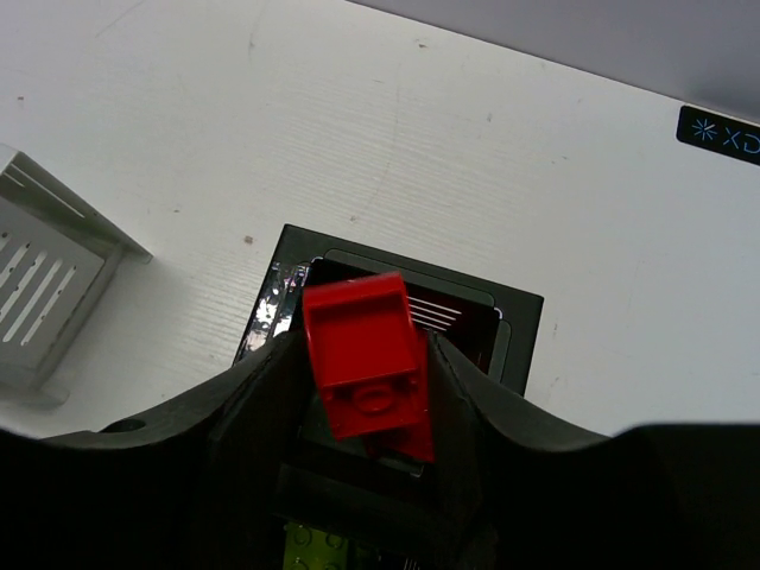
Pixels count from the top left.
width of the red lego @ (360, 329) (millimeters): 33
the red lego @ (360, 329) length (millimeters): 50
